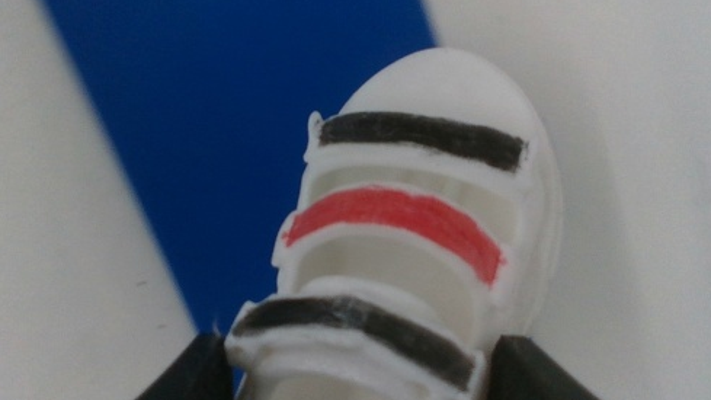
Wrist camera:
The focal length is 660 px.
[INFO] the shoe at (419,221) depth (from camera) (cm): 11.2
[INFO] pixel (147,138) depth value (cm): 17.2
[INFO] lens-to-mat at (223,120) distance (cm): 17.8
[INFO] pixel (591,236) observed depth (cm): 22.3
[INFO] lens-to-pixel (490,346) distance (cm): 11.5
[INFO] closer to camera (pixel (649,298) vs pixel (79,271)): pixel (79,271)
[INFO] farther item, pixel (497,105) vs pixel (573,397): pixel (497,105)
